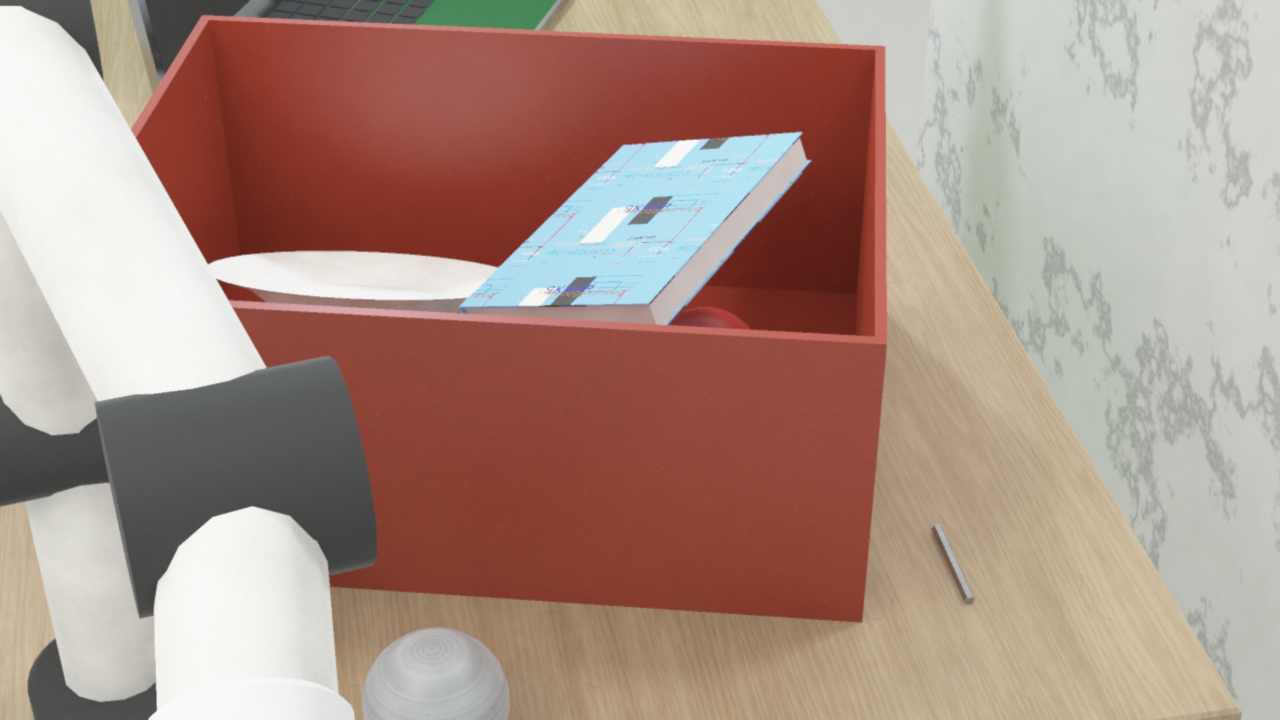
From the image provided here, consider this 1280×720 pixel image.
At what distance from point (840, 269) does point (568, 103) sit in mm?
197

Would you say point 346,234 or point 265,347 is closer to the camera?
point 265,347

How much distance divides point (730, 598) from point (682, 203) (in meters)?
0.205

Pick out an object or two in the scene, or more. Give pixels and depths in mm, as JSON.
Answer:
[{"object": "book", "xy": [644, 231], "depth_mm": 1024}]

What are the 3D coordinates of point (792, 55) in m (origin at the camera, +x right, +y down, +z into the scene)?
(0.088, -0.175, 1.153)

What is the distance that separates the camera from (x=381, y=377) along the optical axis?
0.945 meters

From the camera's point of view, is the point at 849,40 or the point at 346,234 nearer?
the point at 346,234

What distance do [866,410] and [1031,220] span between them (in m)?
0.853

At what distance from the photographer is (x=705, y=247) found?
3.260 feet

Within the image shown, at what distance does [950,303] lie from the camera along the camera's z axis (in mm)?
1239

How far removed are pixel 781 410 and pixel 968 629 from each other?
163mm

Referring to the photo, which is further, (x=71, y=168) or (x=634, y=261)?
(x=634, y=261)

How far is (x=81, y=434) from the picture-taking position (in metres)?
0.820

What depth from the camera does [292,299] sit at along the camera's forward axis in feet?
3.433

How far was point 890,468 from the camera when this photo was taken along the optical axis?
1106 mm

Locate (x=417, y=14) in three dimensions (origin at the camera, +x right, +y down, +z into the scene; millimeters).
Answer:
(-171, -265, 1540)

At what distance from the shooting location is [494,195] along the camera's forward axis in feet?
4.024

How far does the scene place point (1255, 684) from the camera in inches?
54.95
